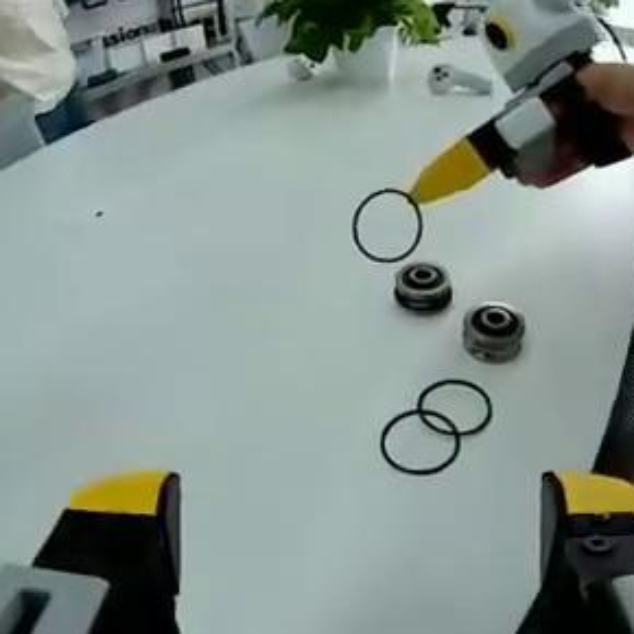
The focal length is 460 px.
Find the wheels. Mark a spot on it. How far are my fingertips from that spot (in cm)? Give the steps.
Where the fingertips would meet: at (389, 484), depth ≈ 11.6 cm
Wheels: at (427, 289), depth ≈ 32.7 cm
Ahead = object depth - fingertip depth = 32.7 - 11.6 = 21.1 cm
Right of the fingertips ≈ 3.3 cm
Down from the fingertips ≈ -4.4 cm
Straight-line distance = √(ahead² + right² + down²) = √(21.1² + 3.3² + (-4.4)²) = 21.8 cm
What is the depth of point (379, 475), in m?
0.228
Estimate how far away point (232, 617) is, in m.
0.162
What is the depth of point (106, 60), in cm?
197.3
